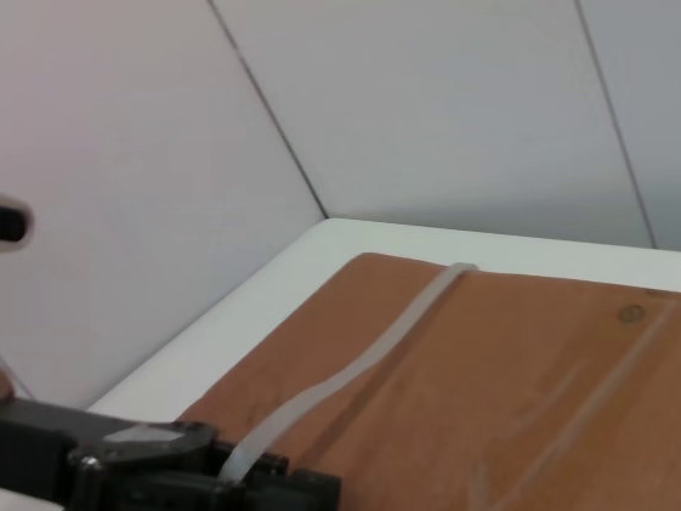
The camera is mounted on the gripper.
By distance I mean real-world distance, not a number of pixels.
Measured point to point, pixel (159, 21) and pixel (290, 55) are 154 millimeters apart.
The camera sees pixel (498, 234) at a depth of 740 millimeters.
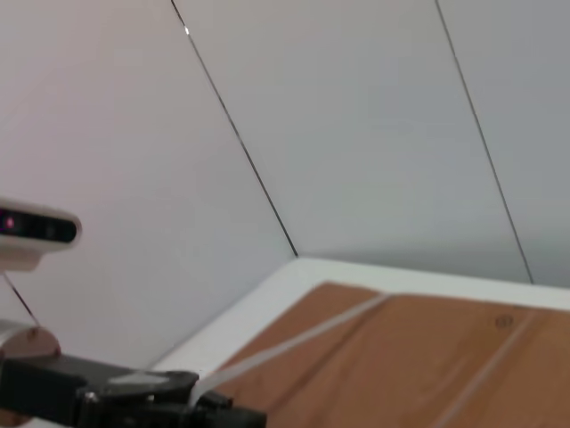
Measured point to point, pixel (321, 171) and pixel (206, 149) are 212 millimeters apart.
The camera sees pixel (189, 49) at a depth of 889 millimeters.
